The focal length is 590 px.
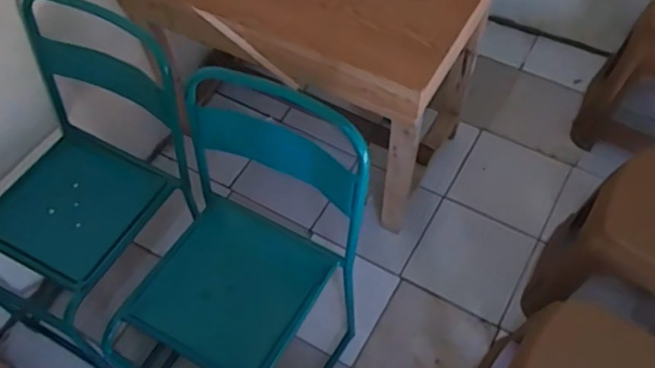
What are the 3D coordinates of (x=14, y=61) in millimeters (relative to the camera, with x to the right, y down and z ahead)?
(-676, -264, 1273)

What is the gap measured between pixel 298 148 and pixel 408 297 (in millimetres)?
671

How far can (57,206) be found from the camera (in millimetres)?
1333

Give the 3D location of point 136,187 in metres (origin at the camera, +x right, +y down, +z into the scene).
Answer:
(-0.458, 0.008, 1.404)

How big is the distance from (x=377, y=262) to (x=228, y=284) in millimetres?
585

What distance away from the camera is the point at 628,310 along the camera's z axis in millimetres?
1497

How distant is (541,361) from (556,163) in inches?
34.73

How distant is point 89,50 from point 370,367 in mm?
1044

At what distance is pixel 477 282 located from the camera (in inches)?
66.11

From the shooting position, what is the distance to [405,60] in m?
1.229

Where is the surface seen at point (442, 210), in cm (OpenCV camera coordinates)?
(35.5, 8.1, 181.1)

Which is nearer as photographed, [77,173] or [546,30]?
[77,173]

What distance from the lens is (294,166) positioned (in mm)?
1162

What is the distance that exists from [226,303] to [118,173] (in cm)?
42.7

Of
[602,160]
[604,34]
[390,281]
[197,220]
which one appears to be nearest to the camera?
[197,220]

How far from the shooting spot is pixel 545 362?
1119 millimetres

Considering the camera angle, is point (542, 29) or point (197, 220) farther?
point (542, 29)

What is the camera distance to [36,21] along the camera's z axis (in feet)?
4.108

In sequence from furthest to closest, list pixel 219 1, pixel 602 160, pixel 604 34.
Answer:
pixel 604 34 > pixel 602 160 > pixel 219 1

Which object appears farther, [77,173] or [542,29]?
[542,29]

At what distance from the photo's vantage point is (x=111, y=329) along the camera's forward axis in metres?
1.168

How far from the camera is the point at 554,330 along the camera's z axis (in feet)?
3.679

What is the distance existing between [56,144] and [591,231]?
129.4 centimetres
